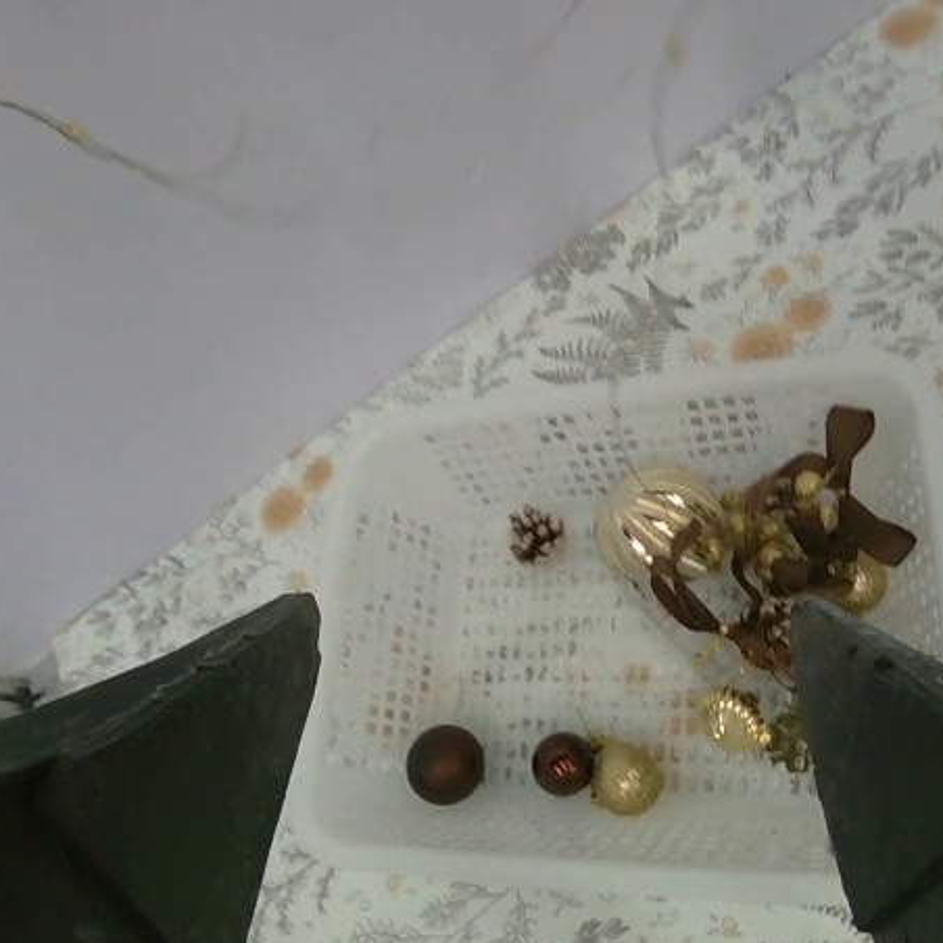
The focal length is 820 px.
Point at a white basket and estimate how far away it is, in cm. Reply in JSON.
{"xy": [443, 631], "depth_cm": 55.5}
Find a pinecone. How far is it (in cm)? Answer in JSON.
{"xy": [537, 533], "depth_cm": 52.3}
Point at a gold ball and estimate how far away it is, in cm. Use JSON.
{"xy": [629, 777], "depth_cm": 44.8}
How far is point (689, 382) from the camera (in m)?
0.448
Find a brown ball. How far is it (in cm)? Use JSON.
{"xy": [443, 766], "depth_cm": 47.8}
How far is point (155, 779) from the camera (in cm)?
9.0
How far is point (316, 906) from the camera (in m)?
0.525
